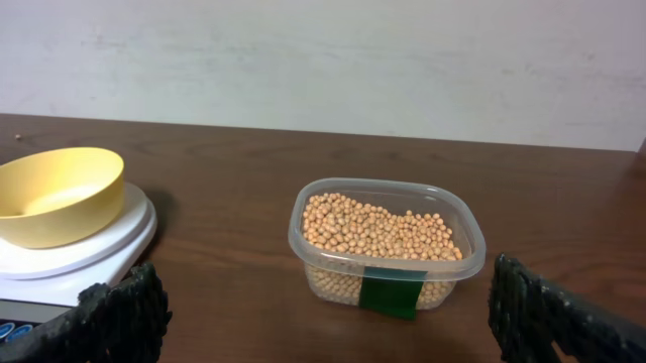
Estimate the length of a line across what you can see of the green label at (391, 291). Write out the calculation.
True span ≈ 4.7 cm
Endpoints: (360, 286), (418, 296)
Span in the image = √((418 − 360)² + (296 − 286)²) = 59 px
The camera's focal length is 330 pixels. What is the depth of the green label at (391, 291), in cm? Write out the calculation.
Distance = focal length × true span / span in the image = 330 × 4.7 / 59 = 26.3 cm
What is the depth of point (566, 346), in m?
0.061
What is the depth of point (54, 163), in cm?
33.3
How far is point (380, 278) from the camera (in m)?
0.239
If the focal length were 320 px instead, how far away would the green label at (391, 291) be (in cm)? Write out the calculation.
Distance = focal length × true span / span in the image = 320 × 4.7 / 59 = 25.5 cm
